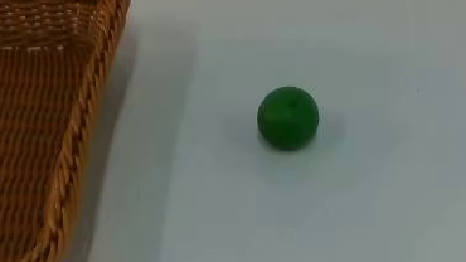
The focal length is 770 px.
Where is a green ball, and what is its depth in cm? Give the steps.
Location: (287, 112)
Opposite edges: (288, 87), (288, 150)
Size in pixels = 150 − 87 = 63 px
Real size ≈ 4.4 cm
Depth = focal length × real size / size in pixels = 770 × 4.4 / 63 = 53.8 cm
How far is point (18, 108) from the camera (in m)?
0.57
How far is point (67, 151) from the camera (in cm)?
47.8
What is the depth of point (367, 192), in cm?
52.3
